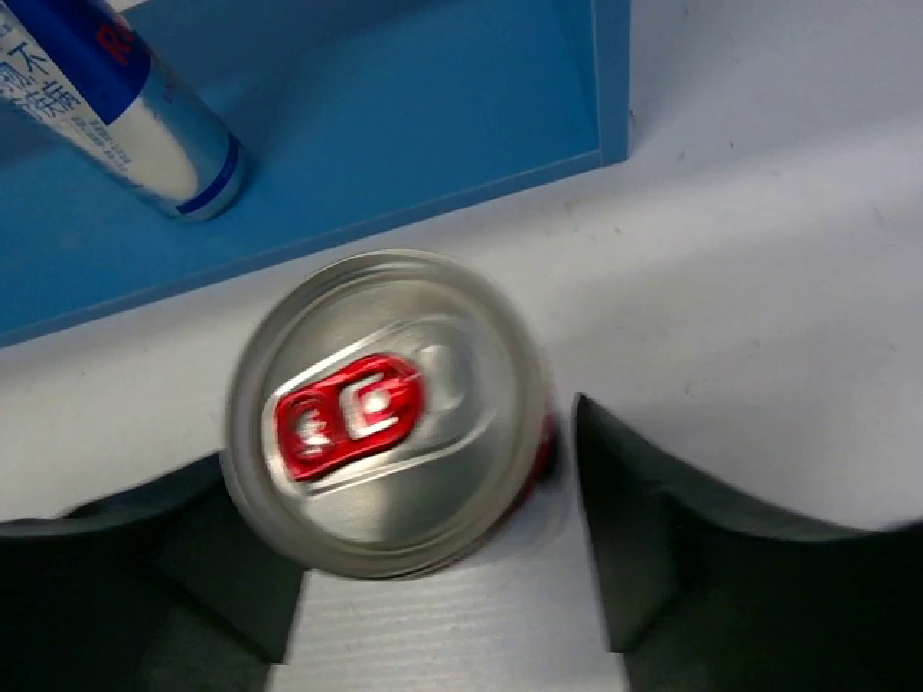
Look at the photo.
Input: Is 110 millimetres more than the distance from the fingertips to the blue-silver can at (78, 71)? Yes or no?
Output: no
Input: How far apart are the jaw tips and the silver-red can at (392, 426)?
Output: 6.4 centimetres, roughly.
